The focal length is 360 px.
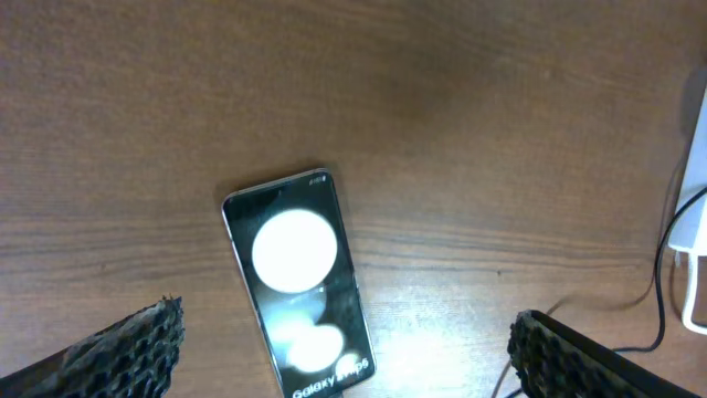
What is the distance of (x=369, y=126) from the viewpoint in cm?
25.0

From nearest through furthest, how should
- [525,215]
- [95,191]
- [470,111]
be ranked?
[95,191] < [470,111] < [525,215]

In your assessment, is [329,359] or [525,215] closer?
[329,359]

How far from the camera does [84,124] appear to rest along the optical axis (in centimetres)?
18.9

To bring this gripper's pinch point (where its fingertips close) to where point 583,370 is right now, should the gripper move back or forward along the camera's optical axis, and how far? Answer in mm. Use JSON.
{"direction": "back", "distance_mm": 24}

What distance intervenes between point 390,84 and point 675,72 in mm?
333

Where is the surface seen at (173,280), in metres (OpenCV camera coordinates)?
(-0.109, 0.049, 0.217)

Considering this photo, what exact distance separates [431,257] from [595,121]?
21.0 cm

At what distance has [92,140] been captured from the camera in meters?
0.191

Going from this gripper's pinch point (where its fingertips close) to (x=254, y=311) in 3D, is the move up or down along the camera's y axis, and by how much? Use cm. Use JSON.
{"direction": "down", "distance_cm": 4.0}

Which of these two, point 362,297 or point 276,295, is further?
point 362,297

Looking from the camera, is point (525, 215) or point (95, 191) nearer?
point (95, 191)

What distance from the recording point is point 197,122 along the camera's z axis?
209 mm

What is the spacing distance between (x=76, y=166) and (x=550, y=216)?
1.180 ft

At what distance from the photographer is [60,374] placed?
0.059m

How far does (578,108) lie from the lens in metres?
0.323

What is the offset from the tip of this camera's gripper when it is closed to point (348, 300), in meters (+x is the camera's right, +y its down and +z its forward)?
(-0.003, 0.038, 0.161)

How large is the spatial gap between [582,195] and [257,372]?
32.6 cm

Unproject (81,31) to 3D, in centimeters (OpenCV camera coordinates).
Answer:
(-14.0, -8.7, 18.3)

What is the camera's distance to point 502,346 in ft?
1.085

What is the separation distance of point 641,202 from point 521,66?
0.722ft

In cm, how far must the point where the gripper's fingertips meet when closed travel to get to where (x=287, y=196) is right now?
14.4

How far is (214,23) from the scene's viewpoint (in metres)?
0.205

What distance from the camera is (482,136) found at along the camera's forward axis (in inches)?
11.30

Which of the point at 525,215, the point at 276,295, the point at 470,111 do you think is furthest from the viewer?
the point at 525,215

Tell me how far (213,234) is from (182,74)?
3.75 inches

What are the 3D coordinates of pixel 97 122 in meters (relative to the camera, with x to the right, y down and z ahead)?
(-0.138, -0.042, 0.191)
